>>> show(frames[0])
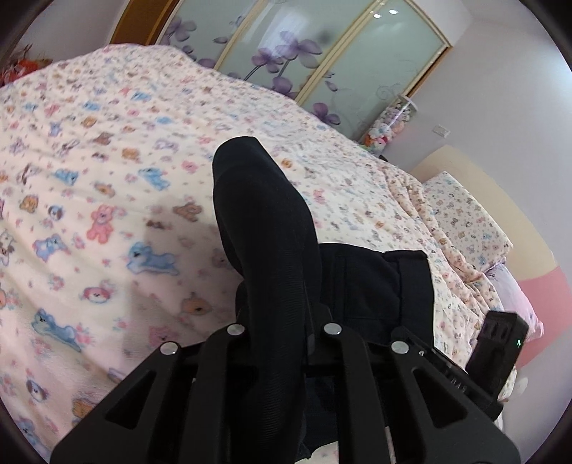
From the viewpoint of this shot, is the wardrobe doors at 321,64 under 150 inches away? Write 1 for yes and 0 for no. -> 1
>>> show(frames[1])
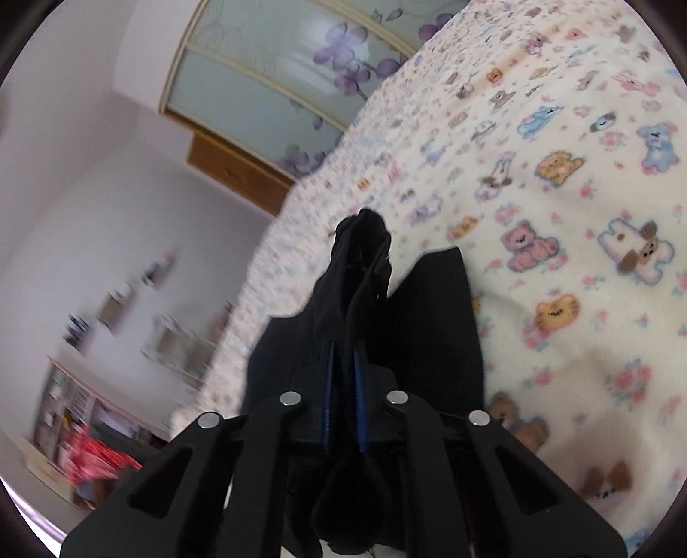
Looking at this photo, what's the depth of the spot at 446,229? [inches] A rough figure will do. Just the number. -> 8
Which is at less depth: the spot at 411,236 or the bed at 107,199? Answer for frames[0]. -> bed at 107,199
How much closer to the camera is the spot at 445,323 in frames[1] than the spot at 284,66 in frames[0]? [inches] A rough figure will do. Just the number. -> 55
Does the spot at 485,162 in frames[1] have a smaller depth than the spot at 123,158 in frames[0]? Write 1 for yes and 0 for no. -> 1
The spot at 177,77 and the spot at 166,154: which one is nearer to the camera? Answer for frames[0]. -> spot at 166,154
